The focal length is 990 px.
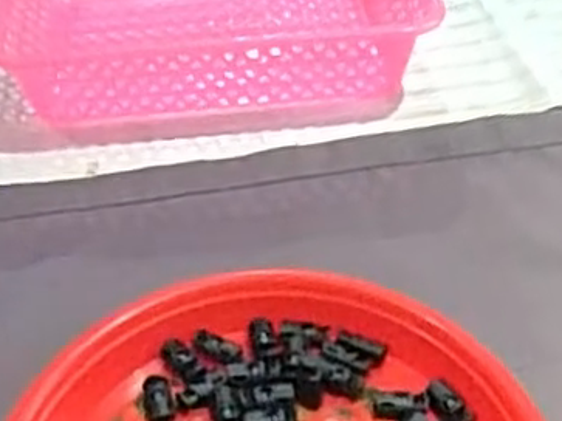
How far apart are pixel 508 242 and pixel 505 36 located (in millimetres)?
227

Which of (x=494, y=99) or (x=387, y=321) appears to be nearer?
(x=387, y=321)

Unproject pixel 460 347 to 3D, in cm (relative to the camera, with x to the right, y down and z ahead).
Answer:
(9.1, 6.9, 51.2)

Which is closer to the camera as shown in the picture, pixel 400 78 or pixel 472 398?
pixel 472 398

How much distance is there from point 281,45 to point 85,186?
156 millimetres

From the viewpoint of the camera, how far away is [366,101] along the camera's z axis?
0.70m

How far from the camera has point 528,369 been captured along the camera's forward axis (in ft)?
1.74

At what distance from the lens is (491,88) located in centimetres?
71.2

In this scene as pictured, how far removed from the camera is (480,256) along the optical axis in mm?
586

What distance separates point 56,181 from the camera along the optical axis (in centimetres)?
64.9

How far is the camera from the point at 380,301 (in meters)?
0.53

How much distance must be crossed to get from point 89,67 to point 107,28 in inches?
6.59

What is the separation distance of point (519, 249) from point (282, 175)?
0.16m

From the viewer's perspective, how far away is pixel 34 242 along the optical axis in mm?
608

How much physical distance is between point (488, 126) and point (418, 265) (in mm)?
141

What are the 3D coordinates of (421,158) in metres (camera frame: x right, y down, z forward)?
(0.092, -0.034, 0.651)

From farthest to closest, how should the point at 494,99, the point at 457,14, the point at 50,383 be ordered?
the point at 457,14 → the point at 494,99 → the point at 50,383

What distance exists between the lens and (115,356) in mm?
523

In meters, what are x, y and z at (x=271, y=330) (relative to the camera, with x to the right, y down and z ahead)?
(-0.005, 0.064, 0.545)

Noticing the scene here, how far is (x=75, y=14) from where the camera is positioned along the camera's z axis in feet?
2.60

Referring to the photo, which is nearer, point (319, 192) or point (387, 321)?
point (387, 321)

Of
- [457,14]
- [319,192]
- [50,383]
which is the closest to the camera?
[50,383]

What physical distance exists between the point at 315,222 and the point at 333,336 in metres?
0.10
